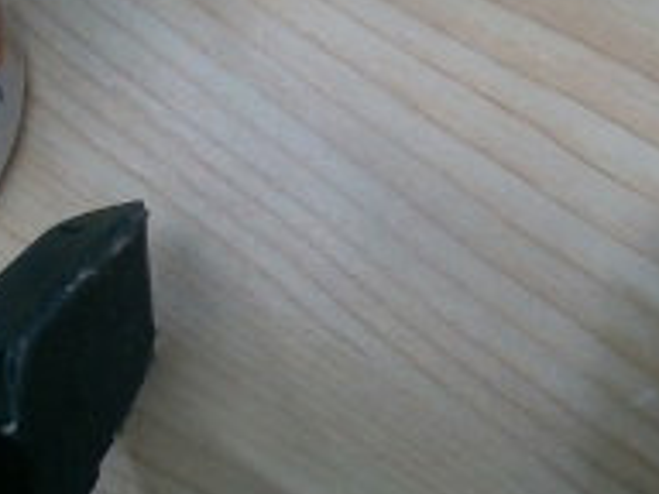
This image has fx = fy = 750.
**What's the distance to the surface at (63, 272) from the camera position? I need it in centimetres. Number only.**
7.5

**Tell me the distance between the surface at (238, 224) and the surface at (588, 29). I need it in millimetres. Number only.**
71

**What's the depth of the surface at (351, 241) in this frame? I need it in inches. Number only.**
4.4

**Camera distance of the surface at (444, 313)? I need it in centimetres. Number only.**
10.6

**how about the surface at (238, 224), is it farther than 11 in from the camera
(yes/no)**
no

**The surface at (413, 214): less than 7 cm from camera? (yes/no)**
no

